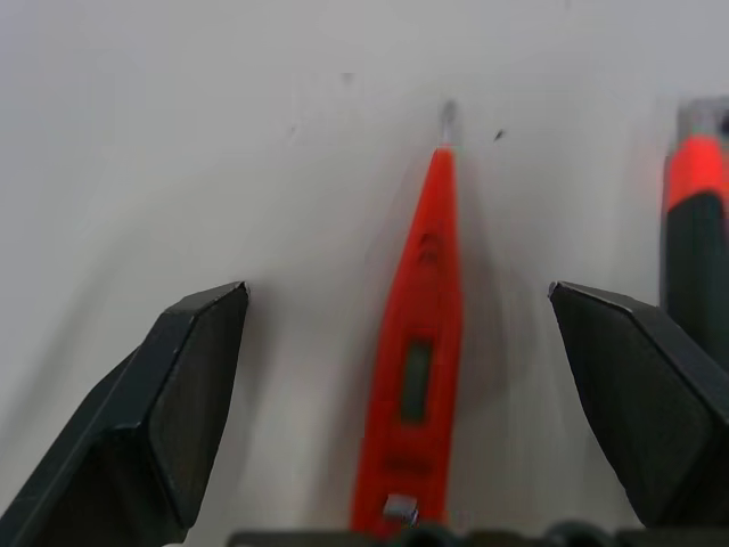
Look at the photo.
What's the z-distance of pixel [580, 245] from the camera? 10.6 centimetres
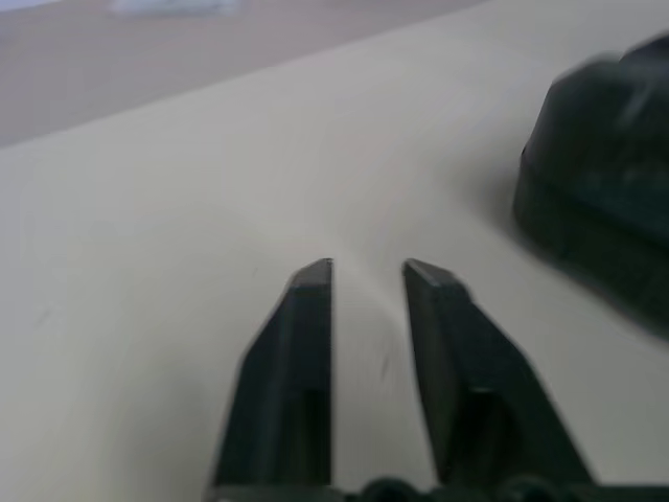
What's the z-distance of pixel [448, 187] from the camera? 17.0 centimetres
